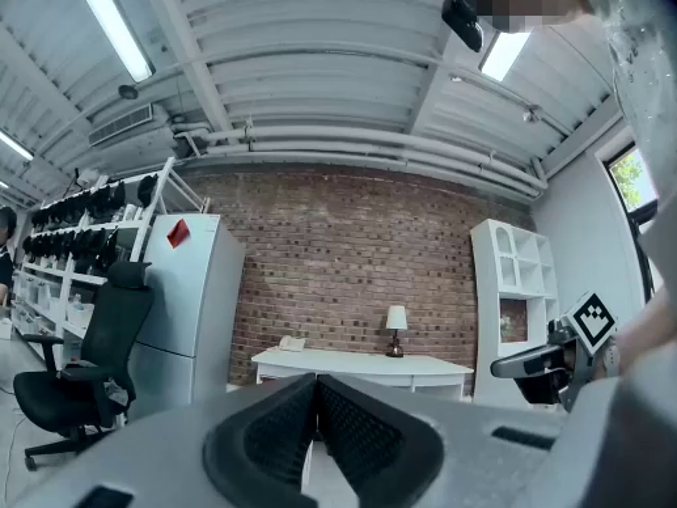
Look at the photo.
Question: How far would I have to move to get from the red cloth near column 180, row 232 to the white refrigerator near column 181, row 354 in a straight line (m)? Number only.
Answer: 0.710

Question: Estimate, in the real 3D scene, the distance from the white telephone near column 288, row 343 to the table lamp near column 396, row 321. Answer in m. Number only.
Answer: 0.790

